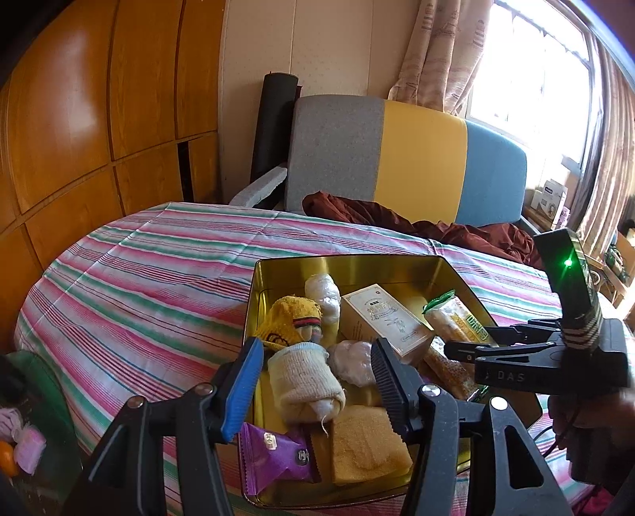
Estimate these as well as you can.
Measured from the camera, the farther of the cream carton at pixel (381,322) and the maroon blanket at pixel (397,218) is the maroon blanket.
The gold tin box at pixel (349,264) is at a depth of 327mm.
Between the purple packet at pixel (278,457) and the tan sponge at pixel (367,445), the distance is 63mm.
From the lens, the sofa at pixel (397,159) is about 855mm away.
The camera is separated from the yellow knitted doll at pixel (294,318) by 233mm.
The photo places the tan sponge at pixel (367,445) at a depth of 140mm.
The rolled white cloth at pixel (304,381) has a depth from the camera of 178mm.
Taking the purple packet at pixel (278,457) as the reference, the spot at pixel (333,224) is farther away by 362mm.
